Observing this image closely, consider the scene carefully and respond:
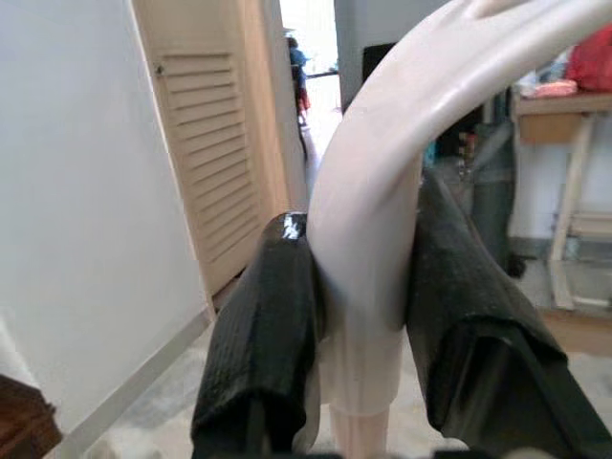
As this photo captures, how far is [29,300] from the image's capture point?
2.851 feet

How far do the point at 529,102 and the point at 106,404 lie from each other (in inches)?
54.79

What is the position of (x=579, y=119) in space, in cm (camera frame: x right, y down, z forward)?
(70.2, -27.0, 100.6)

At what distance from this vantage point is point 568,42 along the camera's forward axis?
2.75 inches

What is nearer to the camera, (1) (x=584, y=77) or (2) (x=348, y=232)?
(2) (x=348, y=232)

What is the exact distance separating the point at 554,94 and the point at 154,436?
4.581 ft

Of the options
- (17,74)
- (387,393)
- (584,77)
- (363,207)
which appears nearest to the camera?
(363,207)

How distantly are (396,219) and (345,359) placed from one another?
39mm

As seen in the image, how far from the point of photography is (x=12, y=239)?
0.836 metres

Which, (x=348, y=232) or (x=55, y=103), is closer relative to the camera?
(x=348, y=232)

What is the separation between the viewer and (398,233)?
0.215 feet

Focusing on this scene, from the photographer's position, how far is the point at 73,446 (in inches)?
38.19

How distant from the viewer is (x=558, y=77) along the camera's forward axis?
1.229 m

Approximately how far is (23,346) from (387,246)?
1.060m

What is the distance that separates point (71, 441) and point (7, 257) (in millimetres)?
490

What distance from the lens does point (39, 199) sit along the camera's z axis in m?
0.874

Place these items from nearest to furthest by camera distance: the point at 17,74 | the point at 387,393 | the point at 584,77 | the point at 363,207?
the point at 363,207 < the point at 387,393 < the point at 17,74 < the point at 584,77

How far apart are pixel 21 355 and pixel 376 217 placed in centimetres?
106.8

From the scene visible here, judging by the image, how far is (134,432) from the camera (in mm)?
1035

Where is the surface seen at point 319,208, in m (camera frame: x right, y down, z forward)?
(0.002, -0.003, 0.070)

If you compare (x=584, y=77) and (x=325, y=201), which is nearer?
(x=325, y=201)

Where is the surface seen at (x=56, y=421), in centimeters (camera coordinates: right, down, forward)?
(-60.2, 47.5, 93.3)

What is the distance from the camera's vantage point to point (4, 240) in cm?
82.3
